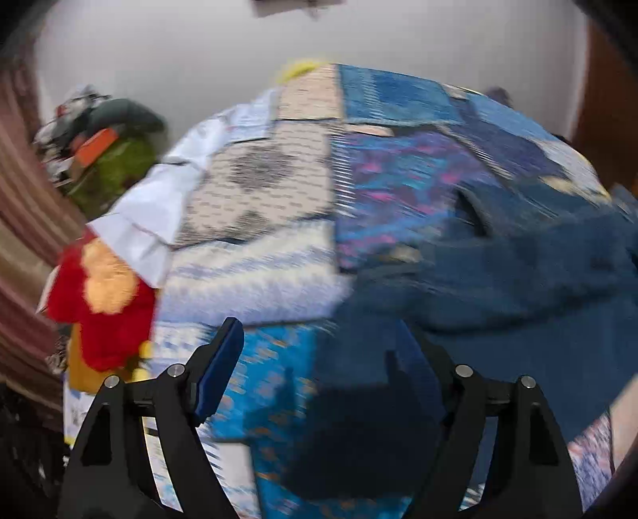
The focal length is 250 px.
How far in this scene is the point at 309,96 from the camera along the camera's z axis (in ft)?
1.386

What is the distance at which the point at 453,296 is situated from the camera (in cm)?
16.4

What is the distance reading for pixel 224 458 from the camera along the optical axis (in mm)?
142

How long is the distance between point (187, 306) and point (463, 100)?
0.649 m

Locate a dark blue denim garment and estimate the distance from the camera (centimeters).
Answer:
[518, 303], 14.7 centimeters

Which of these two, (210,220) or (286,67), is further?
(286,67)

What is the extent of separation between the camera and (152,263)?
315 mm

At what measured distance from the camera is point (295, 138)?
1.263ft

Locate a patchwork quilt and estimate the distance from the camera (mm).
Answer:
[255, 199], 330 mm

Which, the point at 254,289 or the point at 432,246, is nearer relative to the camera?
the point at 432,246

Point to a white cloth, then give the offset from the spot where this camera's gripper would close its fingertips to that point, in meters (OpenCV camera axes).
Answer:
(147, 223), offset (-0.288, -0.091, 0.206)

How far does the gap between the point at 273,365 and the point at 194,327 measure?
89mm

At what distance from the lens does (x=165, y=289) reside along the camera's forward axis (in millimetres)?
244

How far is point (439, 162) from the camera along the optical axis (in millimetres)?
274

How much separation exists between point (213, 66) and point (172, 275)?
1217 mm

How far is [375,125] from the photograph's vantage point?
0.401m

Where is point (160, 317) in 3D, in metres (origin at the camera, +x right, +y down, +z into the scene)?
(-0.172, 0.065, 0.220)

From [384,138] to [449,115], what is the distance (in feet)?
0.588

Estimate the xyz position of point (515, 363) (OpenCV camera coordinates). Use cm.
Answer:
(16.6, 9.0, 14.3)

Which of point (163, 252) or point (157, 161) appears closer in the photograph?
point (163, 252)
